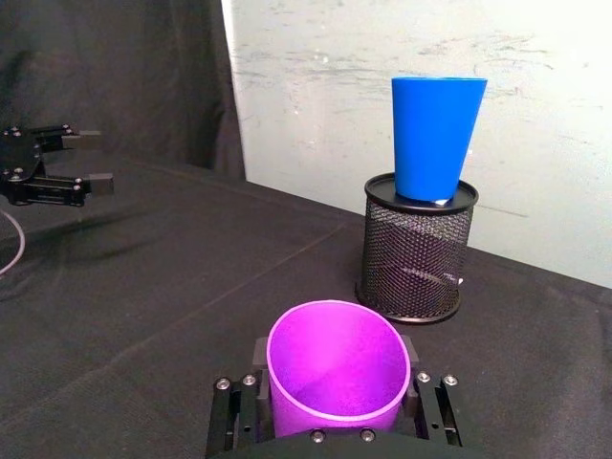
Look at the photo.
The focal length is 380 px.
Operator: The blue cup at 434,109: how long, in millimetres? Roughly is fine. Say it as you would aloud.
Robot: eighty-three millimetres
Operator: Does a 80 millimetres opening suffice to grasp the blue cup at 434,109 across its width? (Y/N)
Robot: Y
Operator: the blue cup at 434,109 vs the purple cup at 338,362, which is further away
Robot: the blue cup
